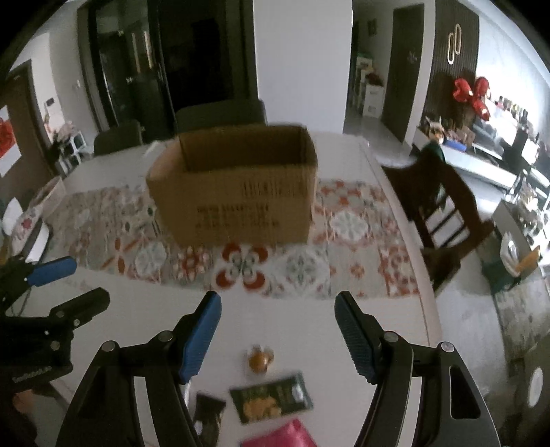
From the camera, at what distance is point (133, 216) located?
41.3cm

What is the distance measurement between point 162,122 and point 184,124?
1108mm

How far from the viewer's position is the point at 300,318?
27.0 centimetres

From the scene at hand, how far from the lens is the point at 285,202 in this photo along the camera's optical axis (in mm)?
273

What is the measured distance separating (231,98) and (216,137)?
52.77 inches

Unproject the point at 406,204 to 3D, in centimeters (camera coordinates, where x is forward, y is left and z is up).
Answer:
(60.2, -42.2, 10.6)

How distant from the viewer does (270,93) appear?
115.3cm

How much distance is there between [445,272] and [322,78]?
1.285 meters

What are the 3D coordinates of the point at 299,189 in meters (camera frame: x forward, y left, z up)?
(0.256, -0.026, 0.058)

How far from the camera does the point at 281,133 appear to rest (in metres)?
0.333

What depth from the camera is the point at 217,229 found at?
1.035ft

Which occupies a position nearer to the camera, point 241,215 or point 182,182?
point 182,182

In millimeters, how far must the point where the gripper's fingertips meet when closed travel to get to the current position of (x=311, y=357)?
161

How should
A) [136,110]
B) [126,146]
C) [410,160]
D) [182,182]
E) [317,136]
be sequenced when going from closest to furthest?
[182,182]
[317,136]
[126,146]
[136,110]
[410,160]

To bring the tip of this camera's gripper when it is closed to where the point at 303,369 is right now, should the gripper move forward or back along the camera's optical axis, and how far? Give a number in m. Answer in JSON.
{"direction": "forward", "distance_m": 0.095}

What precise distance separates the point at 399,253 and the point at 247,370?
12.10 inches

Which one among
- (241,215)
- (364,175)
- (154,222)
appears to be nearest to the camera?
(241,215)

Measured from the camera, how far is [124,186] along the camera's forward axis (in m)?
0.505

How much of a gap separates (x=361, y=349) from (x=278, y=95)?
4.795 feet

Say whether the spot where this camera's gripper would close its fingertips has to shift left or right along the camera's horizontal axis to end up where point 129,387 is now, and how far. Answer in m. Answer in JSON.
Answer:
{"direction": "left", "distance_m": 0.061}

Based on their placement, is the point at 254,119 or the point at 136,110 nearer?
the point at 254,119

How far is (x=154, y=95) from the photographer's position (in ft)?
3.951

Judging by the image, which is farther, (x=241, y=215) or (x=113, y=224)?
(x=113, y=224)

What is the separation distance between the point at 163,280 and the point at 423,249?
0.504m

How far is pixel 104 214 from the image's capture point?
0.426 m

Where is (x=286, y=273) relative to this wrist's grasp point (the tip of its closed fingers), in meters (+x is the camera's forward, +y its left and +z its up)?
(0.186, -0.012, -0.019)

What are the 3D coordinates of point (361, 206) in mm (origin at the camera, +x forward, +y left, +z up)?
(407, -169, 62)
